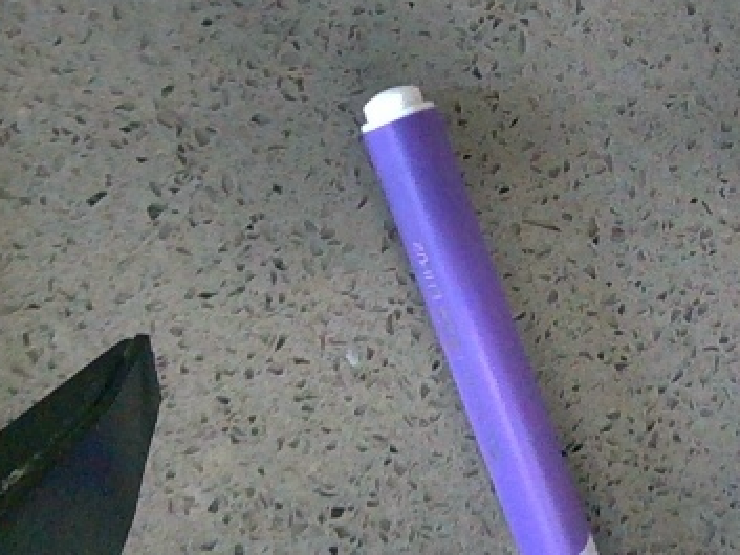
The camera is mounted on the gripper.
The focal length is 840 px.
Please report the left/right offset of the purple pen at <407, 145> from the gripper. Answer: 9 mm left
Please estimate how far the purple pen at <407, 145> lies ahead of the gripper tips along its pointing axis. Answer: Roughly 65 mm
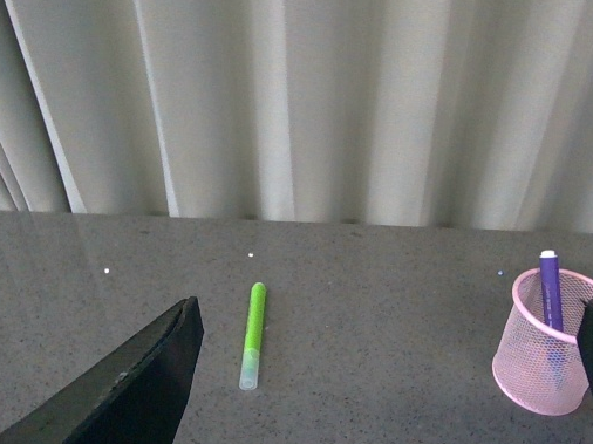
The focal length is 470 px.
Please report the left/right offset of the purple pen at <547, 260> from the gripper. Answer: 168 mm right
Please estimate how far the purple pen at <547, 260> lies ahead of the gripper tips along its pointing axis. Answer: Roughly 251 mm
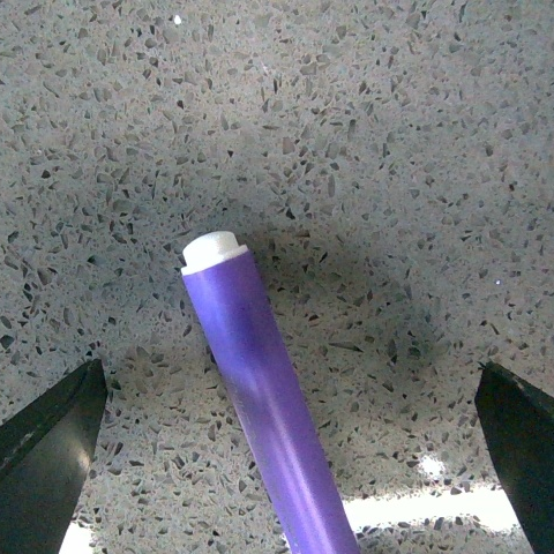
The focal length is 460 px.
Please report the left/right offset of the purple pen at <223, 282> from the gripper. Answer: 13 mm left
